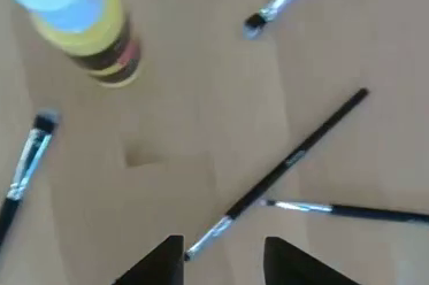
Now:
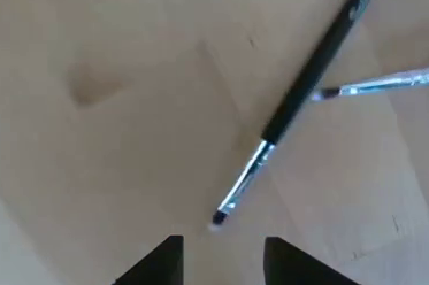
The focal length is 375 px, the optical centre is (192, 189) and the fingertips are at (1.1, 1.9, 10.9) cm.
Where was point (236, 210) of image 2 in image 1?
[197, 256]
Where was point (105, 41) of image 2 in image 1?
[155, 134]
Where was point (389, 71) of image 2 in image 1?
[305, 201]
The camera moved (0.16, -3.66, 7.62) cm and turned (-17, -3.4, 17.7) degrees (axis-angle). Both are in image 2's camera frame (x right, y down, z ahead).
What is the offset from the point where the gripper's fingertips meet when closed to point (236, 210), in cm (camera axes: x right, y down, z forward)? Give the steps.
Same point in image 1: (197, 256)
Lens distortion: small
With the camera's turn undone = (197, 256) rotated by (17, 3.4, -17.7) degrees = (222, 137)
Shift in y = 137 - 210 = -73 px
Pixels from centre = 137 - 189 = -52 px
Depth = (focal length · move down - pixels from centre · move ahead) / shift = (375 · (-3.66) - (-52) · 7.62) / (-73) = (-1372.5 - (-396.24)) / (-73) = -976.26 / (-73) = 13.4 cm
Right of the camera = (x - centre x) · depth / focal length = (236 - 192) · 13.4 / 375 = 1.6 cm
Down from the camera = (y - centre y) · depth / focal length = (210 - 189) · 13.4 / 375 = 0.8 cm
From the fingertips = (right, down, depth) - fingertips = (1.6, 0.8, 13.4) - (1.1, 1.9, 10.9) = (0.5, -1.1, 2.5) cm
Between the fingers? no
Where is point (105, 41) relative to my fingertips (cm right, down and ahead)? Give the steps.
Same point in image 1: (155, 134)
Lens distortion: small
With the camera's turn undone = (155, 134) rotated by (17, 3.4, -17.7) degrees = (141, 26)
Shift in x = 141 - 105 = 36 px
Pixels from centre = 141 - 192 = -51 px
Depth = (focal length · move right - pixels from centre · move ahead) / shift = (375 · 0.16 - (-51) · 7.62) / 36 = (60 - (-388.62)) / 36 = 448.62 / 36 = 12.5 cm
Right of the camera = (x - centre x) · depth / focal length = (105 - 192) · 12.5 / 375 = -2.9 cm
Down from the camera = (y - centre y) · depth / focal length = (41 - 189) · 12.5 / 375 = -4.9 cm
From the fingertips = (right, down, depth) - fingertips = (-2.9, -4.9, 12.5) - (1.1, 1.9, 10.9) = (-4.0, -6.8, 1.6) cm
Between the fingers? no
